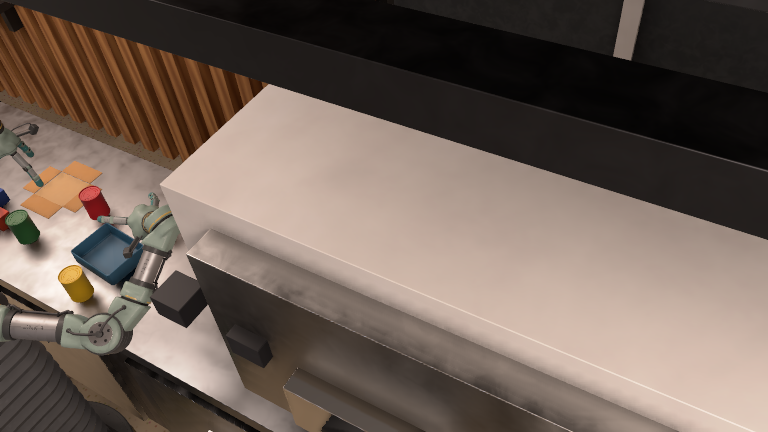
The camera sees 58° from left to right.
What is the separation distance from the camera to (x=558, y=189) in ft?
3.864

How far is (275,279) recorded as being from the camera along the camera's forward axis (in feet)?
3.868

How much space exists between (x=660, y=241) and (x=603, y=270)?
11.2 cm

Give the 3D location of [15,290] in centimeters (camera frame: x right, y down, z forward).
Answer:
(-110.2, 22.3, 206.2)

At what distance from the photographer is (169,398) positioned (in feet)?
6.953

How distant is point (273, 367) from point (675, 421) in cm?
77.0

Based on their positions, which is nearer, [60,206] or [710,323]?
[710,323]

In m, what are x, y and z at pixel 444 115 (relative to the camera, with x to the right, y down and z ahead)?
(0.058, -0.096, 0.658)

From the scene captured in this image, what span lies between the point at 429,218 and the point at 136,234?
872mm

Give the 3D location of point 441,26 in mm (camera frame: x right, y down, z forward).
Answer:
(58, -190, 692)

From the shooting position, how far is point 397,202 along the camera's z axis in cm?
118.5

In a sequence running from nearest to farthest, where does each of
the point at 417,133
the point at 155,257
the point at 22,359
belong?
1. the point at 417,133
2. the point at 155,257
3. the point at 22,359

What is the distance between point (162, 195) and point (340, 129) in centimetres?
113.9

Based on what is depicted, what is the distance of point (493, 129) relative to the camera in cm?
63.7

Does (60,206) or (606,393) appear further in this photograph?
(60,206)

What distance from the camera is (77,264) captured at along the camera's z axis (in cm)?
208.5

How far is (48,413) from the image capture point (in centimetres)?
204.7

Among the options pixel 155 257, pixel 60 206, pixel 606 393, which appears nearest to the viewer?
pixel 606 393

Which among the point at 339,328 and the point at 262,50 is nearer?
the point at 262,50

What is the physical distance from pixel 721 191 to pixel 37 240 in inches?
83.08

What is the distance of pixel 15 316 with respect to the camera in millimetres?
1550

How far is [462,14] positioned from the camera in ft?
6.958

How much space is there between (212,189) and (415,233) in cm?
38.4
